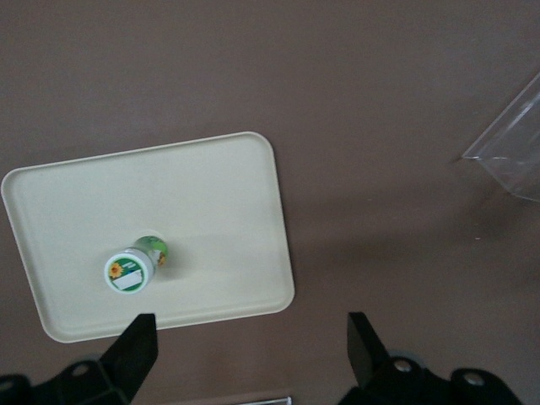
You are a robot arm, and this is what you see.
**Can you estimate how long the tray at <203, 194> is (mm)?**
384

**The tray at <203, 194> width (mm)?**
268

